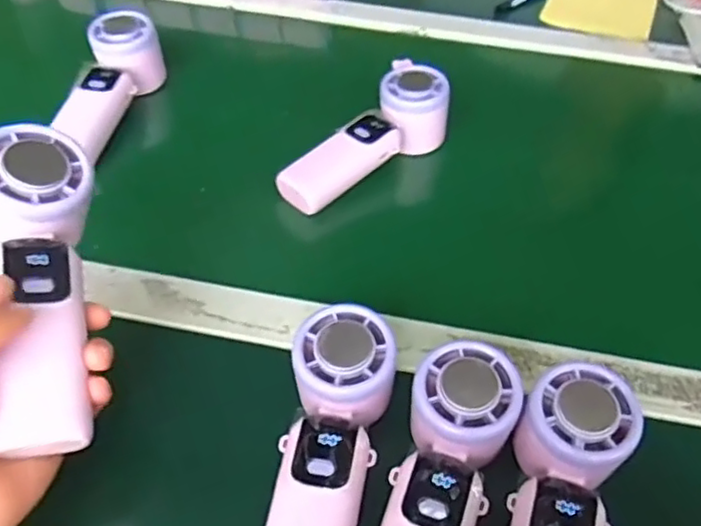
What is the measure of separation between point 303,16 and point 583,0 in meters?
0.342

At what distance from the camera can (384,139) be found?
524mm

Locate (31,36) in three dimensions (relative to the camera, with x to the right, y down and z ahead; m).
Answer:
(-0.558, -0.396, 1.170)

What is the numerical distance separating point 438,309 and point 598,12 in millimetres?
404

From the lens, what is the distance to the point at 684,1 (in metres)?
0.771

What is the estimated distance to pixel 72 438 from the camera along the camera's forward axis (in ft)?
0.978

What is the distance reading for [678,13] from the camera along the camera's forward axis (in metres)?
0.772

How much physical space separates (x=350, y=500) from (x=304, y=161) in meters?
0.276

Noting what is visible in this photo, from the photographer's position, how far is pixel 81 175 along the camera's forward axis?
35.1 centimetres

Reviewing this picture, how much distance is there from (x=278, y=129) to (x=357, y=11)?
238 mm

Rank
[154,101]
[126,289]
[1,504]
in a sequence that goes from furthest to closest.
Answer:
[154,101] > [126,289] > [1,504]

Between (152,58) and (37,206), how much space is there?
30.9 cm

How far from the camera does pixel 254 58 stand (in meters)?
0.897

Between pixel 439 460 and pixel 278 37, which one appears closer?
pixel 439 460

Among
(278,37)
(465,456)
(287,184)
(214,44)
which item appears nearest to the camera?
(465,456)

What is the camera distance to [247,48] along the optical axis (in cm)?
89.0

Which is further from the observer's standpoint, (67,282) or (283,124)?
(283,124)

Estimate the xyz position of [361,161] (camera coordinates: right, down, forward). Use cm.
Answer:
(0.9, -8.0, 51.6)

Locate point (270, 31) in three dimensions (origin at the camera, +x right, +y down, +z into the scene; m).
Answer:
(-0.095, -0.278, 0.792)

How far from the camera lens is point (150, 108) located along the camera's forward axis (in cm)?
63.6

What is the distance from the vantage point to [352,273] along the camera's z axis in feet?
2.158

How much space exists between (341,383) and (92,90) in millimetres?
370
